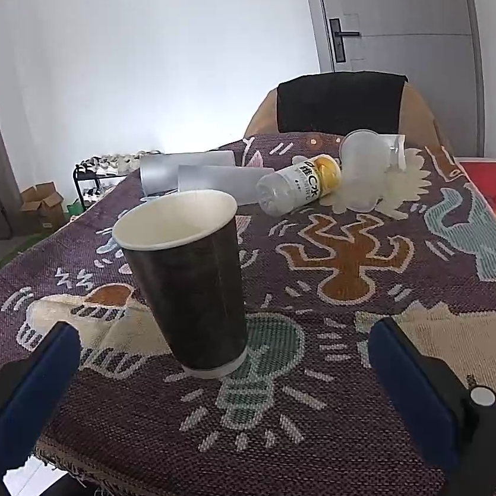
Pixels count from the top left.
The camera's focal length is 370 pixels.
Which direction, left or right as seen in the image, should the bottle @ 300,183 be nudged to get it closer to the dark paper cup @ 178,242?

Left.

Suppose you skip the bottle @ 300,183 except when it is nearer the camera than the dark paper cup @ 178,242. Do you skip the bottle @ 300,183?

Yes.

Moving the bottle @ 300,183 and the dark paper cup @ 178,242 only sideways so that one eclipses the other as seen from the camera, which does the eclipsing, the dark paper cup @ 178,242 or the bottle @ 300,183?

The dark paper cup.

